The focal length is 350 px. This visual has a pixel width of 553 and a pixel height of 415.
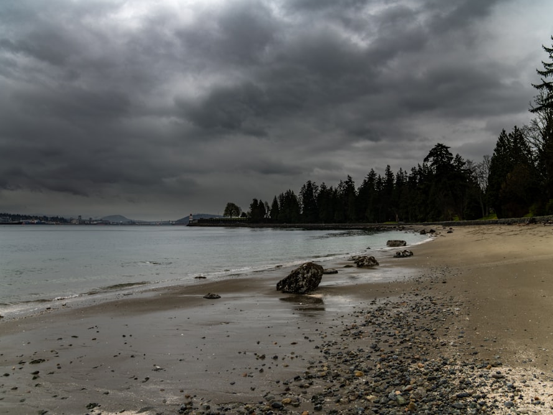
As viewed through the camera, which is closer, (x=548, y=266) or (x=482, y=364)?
(x=482, y=364)

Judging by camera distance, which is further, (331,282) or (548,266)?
(331,282)

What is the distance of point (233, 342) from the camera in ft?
24.9

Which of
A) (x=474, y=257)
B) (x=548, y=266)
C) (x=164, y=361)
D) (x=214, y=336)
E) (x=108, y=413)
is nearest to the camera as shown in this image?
(x=108, y=413)

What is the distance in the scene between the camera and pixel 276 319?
9.54 meters

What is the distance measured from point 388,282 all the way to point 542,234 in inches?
766

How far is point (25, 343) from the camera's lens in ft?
26.8

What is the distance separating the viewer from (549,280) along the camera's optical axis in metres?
10.5

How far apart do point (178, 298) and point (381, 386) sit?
10205 mm

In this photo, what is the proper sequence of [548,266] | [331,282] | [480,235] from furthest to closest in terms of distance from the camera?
[480,235], [331,282], [548,266]

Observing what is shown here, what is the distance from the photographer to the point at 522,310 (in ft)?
25.9

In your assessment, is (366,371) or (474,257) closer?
(366,371)

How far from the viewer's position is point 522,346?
5875 millimetres

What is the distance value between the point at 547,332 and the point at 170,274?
20664mm

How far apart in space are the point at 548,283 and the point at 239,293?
10144mm

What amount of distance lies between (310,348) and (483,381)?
3.01 m

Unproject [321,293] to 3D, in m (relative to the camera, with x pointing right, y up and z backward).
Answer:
(1.67, -3.25, -13.21)

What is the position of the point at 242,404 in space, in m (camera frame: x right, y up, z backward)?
(-0.47, -2.71, -4.82)

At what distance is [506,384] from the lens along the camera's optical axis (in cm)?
467

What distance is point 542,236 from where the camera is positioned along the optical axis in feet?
82.6

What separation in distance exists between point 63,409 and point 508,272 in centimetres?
1411

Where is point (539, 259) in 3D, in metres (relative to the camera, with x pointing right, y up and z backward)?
(11.08, -2.21, -15.02)

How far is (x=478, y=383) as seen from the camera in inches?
187
